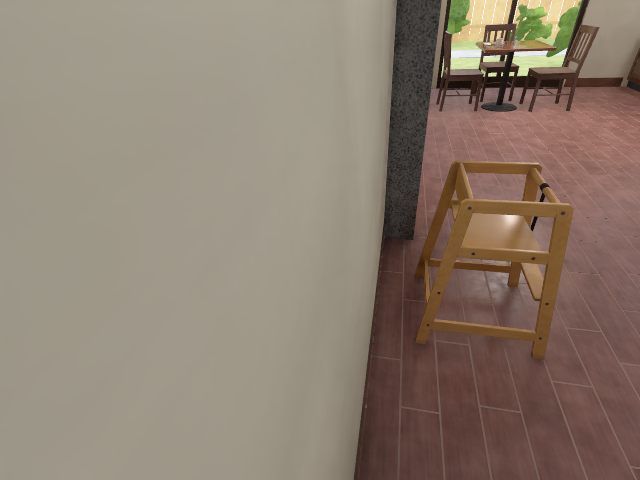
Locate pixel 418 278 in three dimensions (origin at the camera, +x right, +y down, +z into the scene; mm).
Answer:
(567, 222, 2002)

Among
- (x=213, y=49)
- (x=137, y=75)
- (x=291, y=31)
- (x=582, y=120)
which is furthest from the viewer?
(x=582, y=120)

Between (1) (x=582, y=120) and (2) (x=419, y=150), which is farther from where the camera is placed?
(1) (x=582, y=120)

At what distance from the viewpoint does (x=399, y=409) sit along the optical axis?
4.524 feet

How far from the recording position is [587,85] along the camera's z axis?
5387 mm

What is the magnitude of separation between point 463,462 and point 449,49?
4547 mm

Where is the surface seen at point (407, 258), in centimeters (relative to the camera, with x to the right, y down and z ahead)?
(54.3, 11.5, 215.9)

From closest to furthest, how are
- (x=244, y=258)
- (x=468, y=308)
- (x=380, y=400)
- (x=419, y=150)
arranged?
(x=244, y=258) → (x=380, y=400) → (x=468, y=308) → (x=419, y=150)

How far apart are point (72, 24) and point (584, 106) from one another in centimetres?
597.0

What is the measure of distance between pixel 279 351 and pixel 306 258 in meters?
0.073

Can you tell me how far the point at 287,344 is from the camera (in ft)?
0.728

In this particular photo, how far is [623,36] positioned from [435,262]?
18.694ft

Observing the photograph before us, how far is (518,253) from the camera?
129.9 cm

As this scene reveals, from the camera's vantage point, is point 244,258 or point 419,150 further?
point 419,150

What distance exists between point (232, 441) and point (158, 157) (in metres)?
0.123

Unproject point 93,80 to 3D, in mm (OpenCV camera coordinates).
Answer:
(-45, -32, 69)

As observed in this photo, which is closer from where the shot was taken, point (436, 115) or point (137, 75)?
point (137, 75)

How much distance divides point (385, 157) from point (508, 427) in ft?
4.064

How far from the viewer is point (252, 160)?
14.7cm

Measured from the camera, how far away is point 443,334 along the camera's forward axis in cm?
166.7

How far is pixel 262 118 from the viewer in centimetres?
15.4

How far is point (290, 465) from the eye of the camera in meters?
0.254

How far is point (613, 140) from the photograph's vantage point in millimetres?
3553
